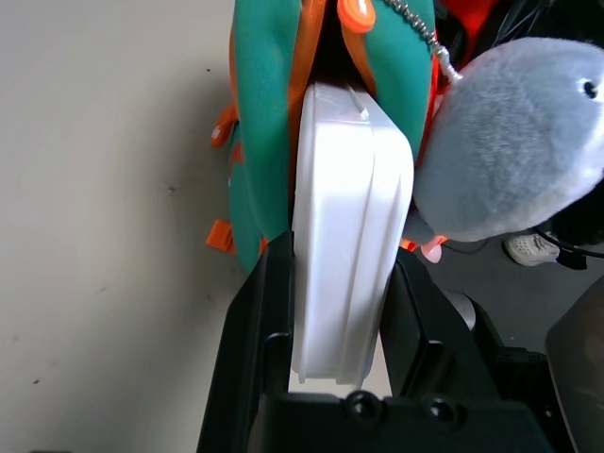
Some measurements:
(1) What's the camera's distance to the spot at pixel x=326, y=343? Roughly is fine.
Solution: Around 5 inches.
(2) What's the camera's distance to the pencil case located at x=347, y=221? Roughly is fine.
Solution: Around 4 inches.
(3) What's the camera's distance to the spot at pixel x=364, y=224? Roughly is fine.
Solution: Around 4 inches.
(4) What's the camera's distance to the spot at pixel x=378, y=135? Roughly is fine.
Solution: Around 4 inches.
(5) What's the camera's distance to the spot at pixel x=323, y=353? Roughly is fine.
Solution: Around 5 inches.
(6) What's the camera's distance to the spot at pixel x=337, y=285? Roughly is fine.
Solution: Around 4 inches.
